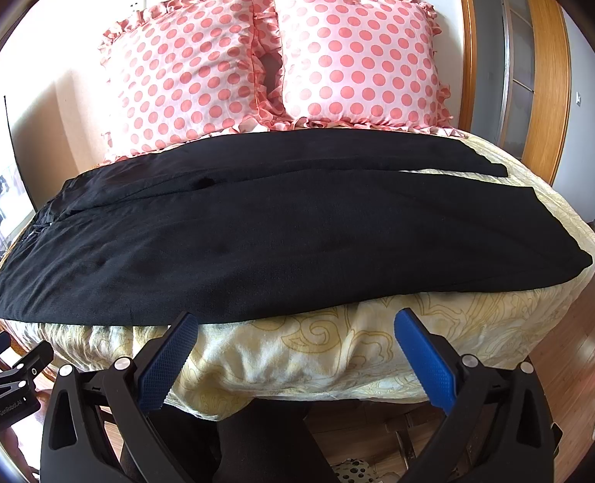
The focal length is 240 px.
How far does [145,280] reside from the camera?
157 millimetres

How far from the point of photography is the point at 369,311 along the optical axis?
12.5cm

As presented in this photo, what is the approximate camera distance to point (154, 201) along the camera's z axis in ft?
0.815

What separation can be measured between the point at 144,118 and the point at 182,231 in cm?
44.8

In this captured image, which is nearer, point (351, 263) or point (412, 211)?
point (351, 263)

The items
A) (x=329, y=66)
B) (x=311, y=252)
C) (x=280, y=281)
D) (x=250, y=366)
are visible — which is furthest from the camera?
(x=329, y=66)

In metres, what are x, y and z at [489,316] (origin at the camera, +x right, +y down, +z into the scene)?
(0.129, 0.050, 0.114)

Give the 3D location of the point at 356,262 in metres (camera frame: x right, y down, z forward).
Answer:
(0.037, 0.013, 0.146)

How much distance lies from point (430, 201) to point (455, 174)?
122mm

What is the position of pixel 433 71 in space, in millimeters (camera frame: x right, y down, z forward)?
(316, -397, 373)

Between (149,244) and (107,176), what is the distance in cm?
32.7

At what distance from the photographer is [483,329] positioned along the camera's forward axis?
11.3cm

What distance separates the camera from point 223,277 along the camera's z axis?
143 millimetres

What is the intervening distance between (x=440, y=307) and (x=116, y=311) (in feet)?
0.737

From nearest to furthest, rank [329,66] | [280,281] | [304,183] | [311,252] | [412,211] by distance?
[280,281] → [311,252] → [412,211] → [304,183] → [329,66]

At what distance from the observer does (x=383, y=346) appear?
0.116m

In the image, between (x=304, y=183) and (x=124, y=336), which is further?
(x=304, y=183)

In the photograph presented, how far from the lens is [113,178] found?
0.305 metres

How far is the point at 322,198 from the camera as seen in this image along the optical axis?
0.219 m

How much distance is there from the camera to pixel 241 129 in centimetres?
45.0

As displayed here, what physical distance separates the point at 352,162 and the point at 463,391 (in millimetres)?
275

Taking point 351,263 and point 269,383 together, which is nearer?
point 269,383

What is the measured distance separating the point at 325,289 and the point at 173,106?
53.5 cm
